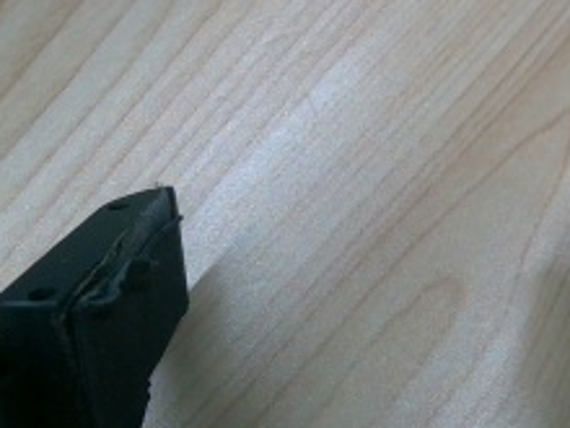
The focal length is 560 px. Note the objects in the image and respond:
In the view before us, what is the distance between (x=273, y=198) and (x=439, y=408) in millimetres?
50

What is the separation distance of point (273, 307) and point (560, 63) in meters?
0.083

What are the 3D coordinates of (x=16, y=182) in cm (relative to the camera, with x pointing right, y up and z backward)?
(-5.3, 0.6, -12.0)

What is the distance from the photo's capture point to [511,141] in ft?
0.369

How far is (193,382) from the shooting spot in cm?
9.7

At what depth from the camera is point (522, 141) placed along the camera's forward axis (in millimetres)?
112

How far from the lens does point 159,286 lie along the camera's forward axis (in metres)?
0.083

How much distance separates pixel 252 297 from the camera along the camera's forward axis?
4.05 inches

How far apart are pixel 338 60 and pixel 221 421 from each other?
79 millimetres

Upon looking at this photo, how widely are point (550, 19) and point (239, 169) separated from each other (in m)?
0.080

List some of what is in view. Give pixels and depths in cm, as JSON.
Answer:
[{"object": "table", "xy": [351, 84], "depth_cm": 12.3}]

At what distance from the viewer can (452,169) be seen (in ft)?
0.364

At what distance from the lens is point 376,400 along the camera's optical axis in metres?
0.092

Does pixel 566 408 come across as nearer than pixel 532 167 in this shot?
Yes

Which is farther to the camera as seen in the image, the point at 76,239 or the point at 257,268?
the point at 257,268

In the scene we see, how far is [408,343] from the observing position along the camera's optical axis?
9.6cm

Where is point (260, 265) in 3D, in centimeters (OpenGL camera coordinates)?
(-0.4, -1.0, -10.6)

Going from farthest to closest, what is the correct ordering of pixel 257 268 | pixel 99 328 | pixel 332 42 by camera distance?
pixel 332 42 → pixel 257 268 → pixel 99 328
